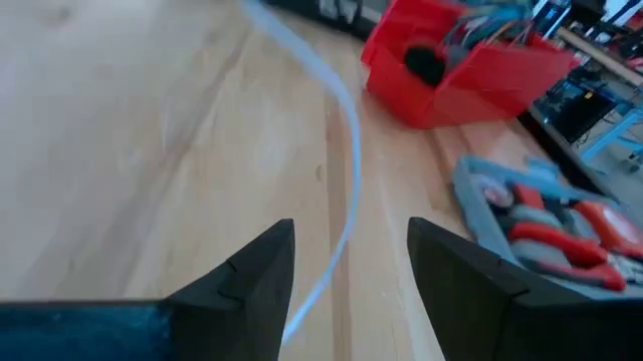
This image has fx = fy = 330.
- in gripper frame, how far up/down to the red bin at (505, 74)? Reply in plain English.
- In the gripper's own frame, the vertical correction needed to align with the red bin at (505, 74) is 4.0 cm up.
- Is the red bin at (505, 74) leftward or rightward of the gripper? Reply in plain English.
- To reach the red bin at (505, 74), the hand has to go right.
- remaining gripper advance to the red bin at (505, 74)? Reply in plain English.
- Depth-wise, along the approach, the red bin at (505, 74) lies in front of the fingers by 24.9 cm.
